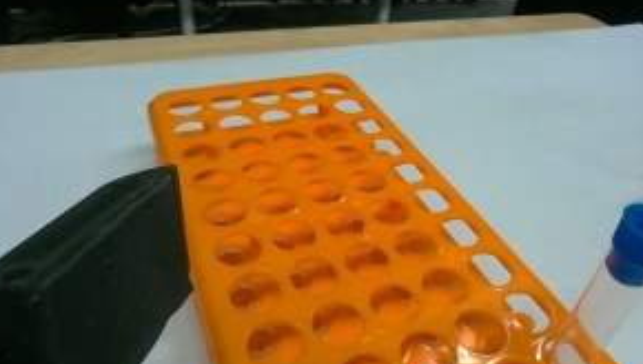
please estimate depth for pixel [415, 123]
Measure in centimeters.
36.9
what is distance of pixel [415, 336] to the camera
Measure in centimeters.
16.8
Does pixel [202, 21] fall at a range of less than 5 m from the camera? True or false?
True
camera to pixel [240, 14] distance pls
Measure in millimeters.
2155
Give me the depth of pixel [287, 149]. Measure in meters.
0.249
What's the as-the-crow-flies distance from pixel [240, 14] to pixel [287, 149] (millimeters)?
2067
